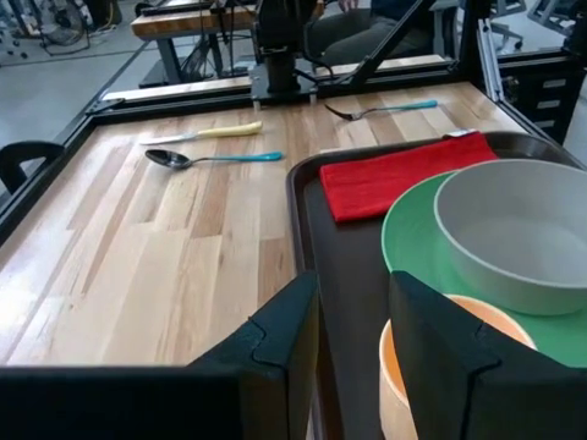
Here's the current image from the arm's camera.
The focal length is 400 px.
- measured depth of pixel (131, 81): 357 cm.
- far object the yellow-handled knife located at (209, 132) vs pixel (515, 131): The yellow-handled knife located at (209, 132).
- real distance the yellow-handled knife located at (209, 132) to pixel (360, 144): 26 cm.
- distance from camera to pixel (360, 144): 61 cm.
